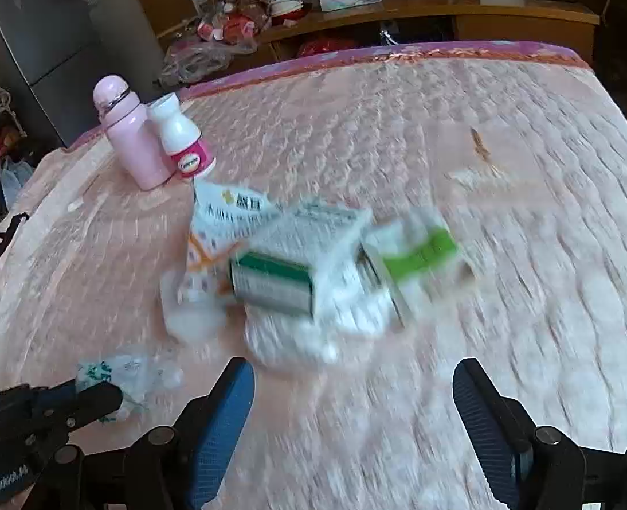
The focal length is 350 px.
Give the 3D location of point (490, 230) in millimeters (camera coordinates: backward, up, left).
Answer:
(-230, 19, -126)

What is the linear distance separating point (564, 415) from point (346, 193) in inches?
9.41

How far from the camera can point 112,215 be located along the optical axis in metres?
0.438

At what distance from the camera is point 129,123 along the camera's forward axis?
1.237 ft

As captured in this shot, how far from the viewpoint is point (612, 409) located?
0.407 feet

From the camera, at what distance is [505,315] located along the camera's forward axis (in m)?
0.186

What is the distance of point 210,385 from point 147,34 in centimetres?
216.0

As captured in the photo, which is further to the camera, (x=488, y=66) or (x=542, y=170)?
(x=488, y=66)

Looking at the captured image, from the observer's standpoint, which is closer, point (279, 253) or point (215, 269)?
point (279, 253)

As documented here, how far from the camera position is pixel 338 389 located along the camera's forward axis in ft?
0.628

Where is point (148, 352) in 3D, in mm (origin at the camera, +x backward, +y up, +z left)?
(-257, -76, 135)

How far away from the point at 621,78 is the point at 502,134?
1327 mm

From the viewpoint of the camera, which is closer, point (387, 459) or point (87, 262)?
point (387, 459)

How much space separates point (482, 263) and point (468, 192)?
0.074m

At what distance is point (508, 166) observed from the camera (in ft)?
0.878

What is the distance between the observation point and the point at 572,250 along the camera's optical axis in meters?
0.196

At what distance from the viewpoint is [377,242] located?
228 millimetres

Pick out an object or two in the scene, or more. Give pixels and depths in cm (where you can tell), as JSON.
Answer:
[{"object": "printed packet", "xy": [223, 210], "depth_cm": 28.4}, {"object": "wooden cabinet", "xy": [460, 16], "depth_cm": 95.7}, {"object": "fridge", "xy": [30, 32]}]
